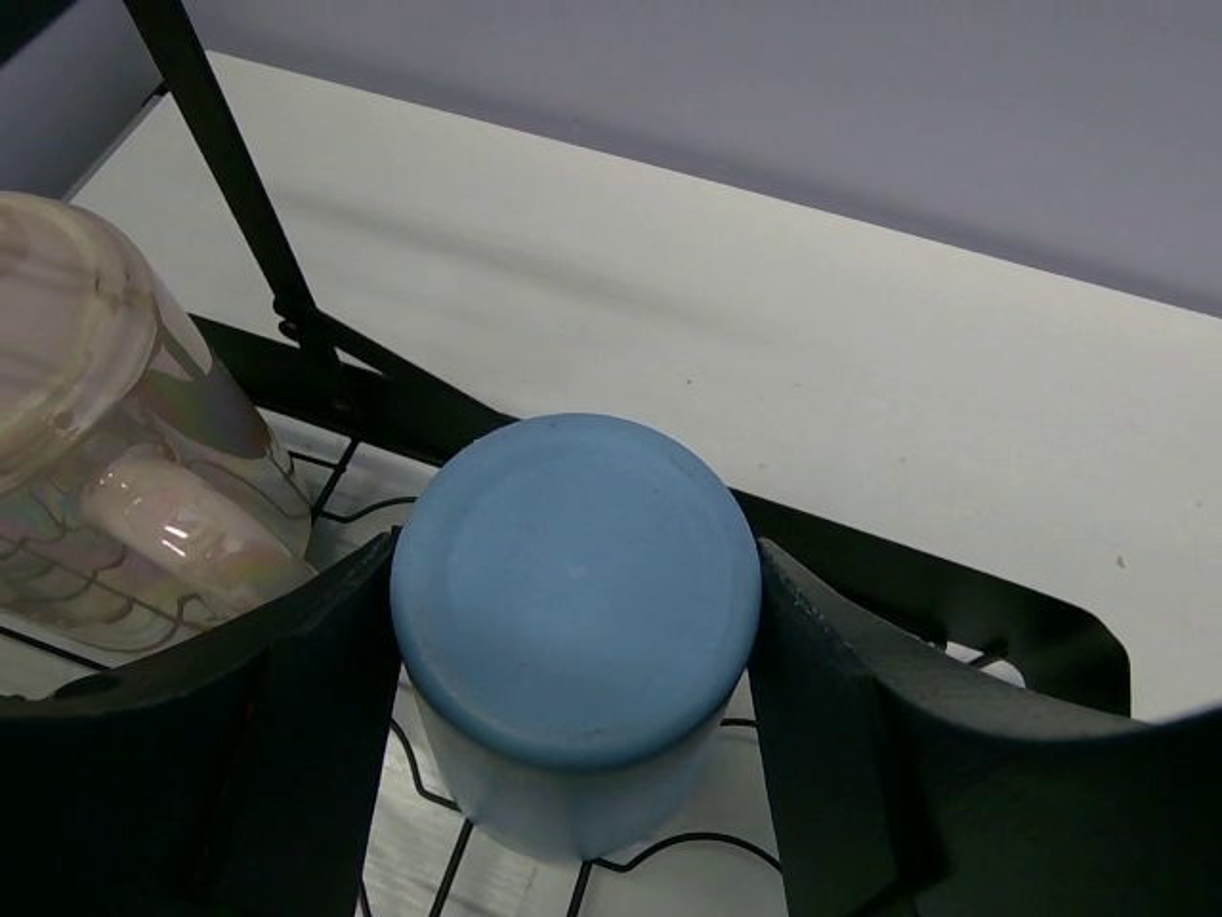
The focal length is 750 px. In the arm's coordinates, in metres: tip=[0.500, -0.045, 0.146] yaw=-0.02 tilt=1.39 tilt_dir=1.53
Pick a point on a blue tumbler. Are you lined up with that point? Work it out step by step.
Blue tumbler: pixel (575, 577)
Where the gripper would land if lowered vertically: (578, 552)
Error right in the image ≈ -0.001 m
Error up in the image ≈ -0.016 m
Image right, in the arm's axes = (cos(yaw), sin(yaw)) = (cos(-0.02), sin(-0.02)) = (1.000, -0.020)
Image up, in the arm's axes = (-sin(yaw), cos(yaw)) = (0.020, 1.000)
Move = error right · image right + error up · image up = -0.001 · (1.000, -0.020) + (-0.016) · (0.020, 1.000) = (-0.001, -0.016) m
Goal = tip + move = (0.500, -0.045) + (-0.001, -0.016) = (0.499, -0.061) m
Distance to move = √((-0.001)² + (-0.016)²) = 0.016 m
Lined up (within 0.02 m)? 0.016 < 0.02, so yes
